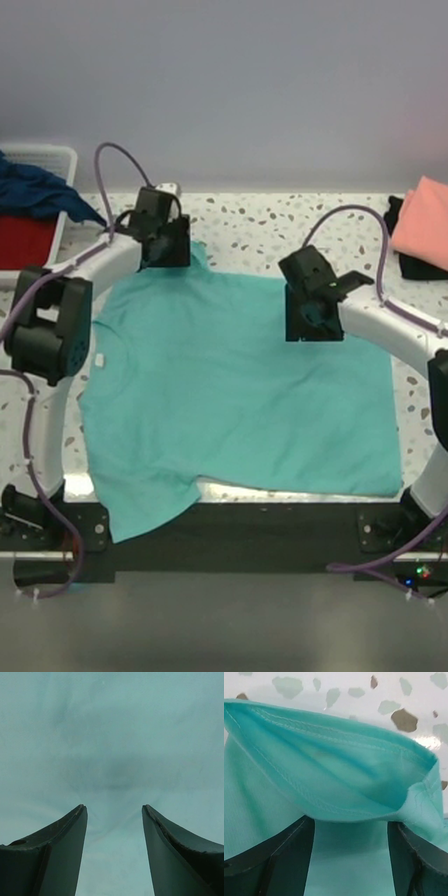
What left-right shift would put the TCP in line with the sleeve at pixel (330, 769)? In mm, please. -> 15 mm to the left.
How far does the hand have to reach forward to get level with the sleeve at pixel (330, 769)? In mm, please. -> 35 mm.
